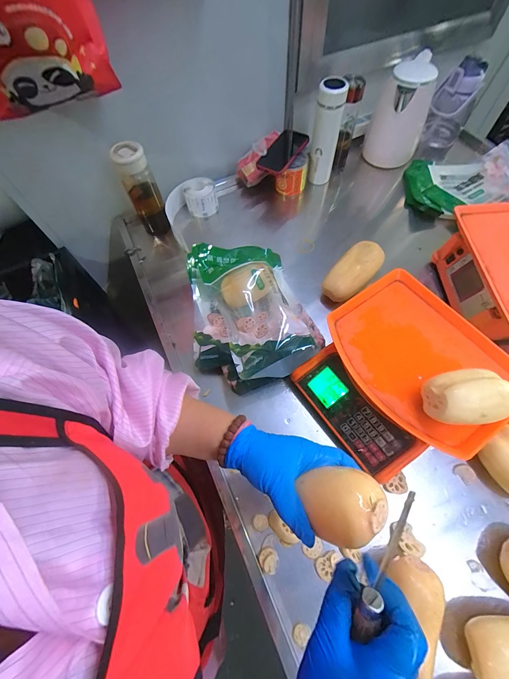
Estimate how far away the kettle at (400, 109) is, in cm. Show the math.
Edges: (424, 49), (384, 169)
Physical span ≈ 35.3 cm
Apparent span = √((424 - 384)² + (169 - 49)²) = 126 px
Focal length ≈ 290 px
Distance = focal length · physical span / apparent span = 290 · 35.3 / 126 = 81.2 cm
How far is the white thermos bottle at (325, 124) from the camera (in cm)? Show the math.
Edges: (335, 76), (313, 185)
Physical span ≈ 29.1 cm
Apparent span = √((335 - 313)² + (185 - 76)²) = 111 px
Distance = focal length · physical span / apparent span = 290 · 29.1 / 111 = 76.0 cm
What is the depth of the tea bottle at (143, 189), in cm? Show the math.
Edges: (122, 141), (159, 236)
Physical span ≈ 25.3 cm
Apparent span = √((159 - 122)² + (236 - 141)²) = 102 px
Distance = focal length · physical span / apparent span = 290 · 25.3 / 102 = 71.9 cm
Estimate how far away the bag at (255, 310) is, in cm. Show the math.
Edges: (244, 246), (244, 394)
Physical span ≈ 30.7 cm
Apparent span = 394 - 246 = 148 px
Distance = focal length · physical span / apparent span = 290 · 30.7 / 148 = 60.2 cm
